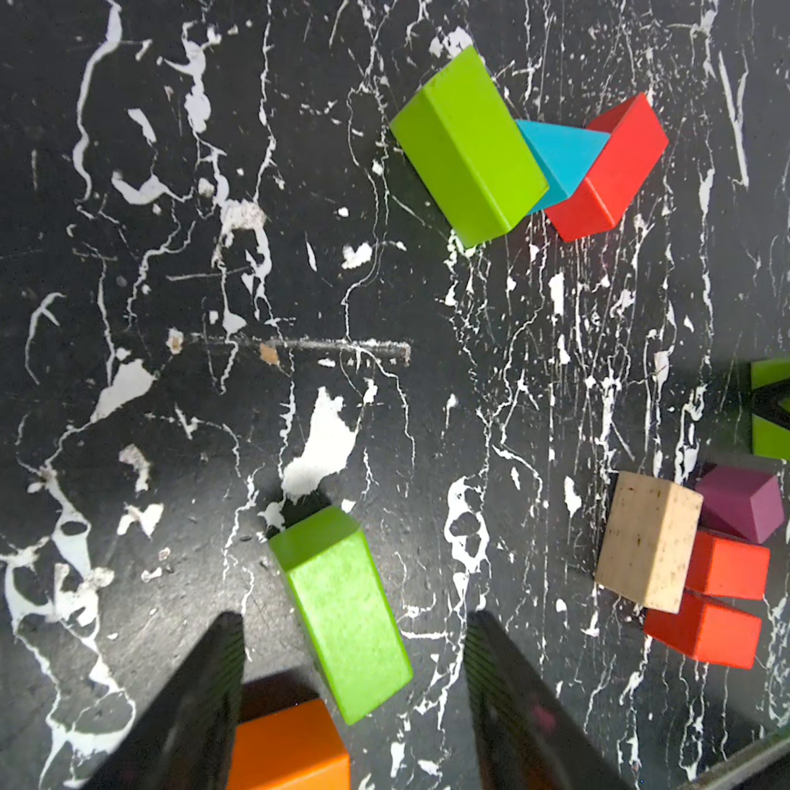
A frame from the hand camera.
- Fingertips: closer than 0.2 m to the orange bar at 293,749? Reply YES or NO.
= YES
